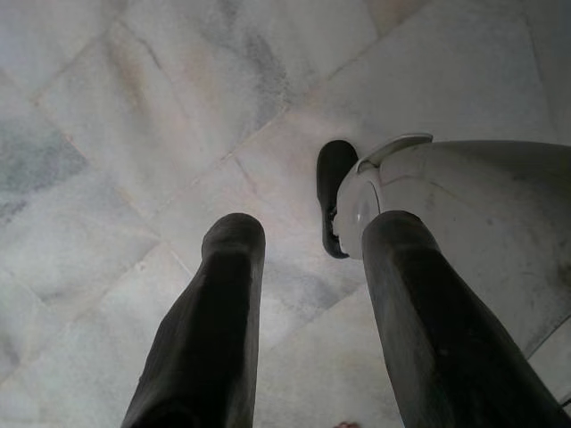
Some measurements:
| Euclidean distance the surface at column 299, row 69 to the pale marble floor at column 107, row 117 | 12 in |
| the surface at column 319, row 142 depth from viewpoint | 23 in |
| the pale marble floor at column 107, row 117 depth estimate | 23 in |
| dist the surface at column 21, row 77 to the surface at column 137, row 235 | 12 in |
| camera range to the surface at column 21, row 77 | 22 in |
